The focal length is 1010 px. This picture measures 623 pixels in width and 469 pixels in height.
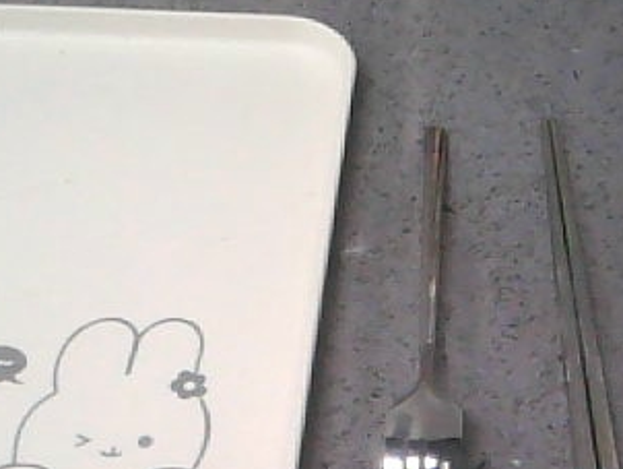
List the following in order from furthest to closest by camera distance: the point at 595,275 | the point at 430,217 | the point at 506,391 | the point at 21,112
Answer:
the point at 21,112 → the point at 430,217 → the point at 595,275 → the point at 506,391

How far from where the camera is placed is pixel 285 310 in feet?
1.161

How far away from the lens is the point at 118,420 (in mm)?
331

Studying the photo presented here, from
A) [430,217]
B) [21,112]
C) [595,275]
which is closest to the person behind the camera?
[595,275]

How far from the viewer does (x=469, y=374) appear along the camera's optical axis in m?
0.332

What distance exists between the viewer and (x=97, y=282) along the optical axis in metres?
0.371

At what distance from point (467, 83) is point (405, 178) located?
64 mm

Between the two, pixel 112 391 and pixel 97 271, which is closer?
pixel 112 391

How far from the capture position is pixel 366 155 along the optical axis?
1.334 feet

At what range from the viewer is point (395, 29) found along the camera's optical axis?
46.1cm

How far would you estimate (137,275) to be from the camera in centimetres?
37.1

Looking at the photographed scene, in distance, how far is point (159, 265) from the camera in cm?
37.4

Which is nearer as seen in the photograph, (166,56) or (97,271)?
(97,271)

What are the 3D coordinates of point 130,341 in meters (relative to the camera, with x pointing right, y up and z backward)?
(-0.060, -0.036, -0.352)

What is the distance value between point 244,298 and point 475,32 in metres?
0.177

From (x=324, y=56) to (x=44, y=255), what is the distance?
5.70 inches

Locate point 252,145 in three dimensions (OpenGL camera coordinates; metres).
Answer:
(-0.023, 0.035, -0.412)

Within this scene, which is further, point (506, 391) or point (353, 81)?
point (353, 81)

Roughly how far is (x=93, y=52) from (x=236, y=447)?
213 mm

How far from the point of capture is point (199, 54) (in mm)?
454

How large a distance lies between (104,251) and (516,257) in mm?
150

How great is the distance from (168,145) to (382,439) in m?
0.160

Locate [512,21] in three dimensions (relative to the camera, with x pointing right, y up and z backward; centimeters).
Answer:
(9.1, 9.7, -45.9)
